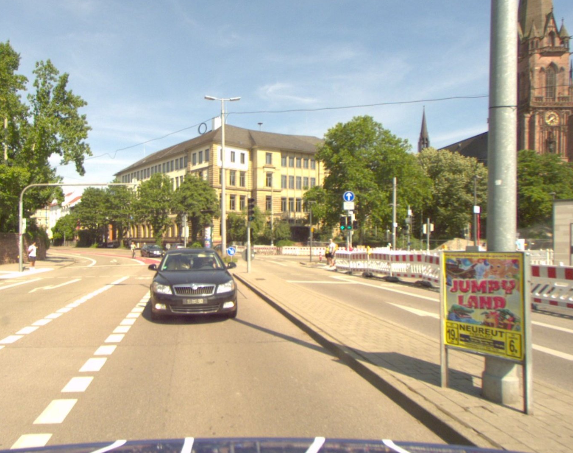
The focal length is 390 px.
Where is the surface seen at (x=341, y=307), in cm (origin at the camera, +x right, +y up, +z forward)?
(122, -202, 1017)

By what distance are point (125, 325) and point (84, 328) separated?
823mm

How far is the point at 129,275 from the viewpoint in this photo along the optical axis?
1898cm

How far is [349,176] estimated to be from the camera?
2350 inches

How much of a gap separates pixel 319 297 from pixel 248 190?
6339cm

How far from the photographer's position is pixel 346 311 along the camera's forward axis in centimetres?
871

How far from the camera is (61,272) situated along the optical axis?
2075 centimetres

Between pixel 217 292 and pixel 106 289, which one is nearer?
pixel 217 292

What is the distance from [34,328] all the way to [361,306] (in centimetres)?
767

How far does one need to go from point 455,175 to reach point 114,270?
2202 inches

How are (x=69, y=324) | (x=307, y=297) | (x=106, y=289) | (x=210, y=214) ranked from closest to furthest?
(x=69, y=324), (x=307, y=297), (x=106, y=289), (x=210, y=214)

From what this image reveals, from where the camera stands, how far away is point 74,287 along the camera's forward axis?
44.2 feet

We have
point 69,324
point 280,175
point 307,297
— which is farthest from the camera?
point 280,175

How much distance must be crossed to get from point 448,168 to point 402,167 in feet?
29.8

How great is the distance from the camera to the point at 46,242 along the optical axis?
33158mm

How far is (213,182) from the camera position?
67.5 meters

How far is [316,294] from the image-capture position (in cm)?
1237

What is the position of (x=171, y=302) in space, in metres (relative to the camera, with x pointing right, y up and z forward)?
(-2.12, -1.39, 6.73)

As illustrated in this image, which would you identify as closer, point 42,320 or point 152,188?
point 42,320

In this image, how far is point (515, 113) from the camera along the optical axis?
3635 mm

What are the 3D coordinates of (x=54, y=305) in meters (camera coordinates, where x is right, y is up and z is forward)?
(-6.44, -2.18, 9.44)

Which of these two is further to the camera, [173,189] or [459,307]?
[173,189]

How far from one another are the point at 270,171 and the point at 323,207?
672 inches
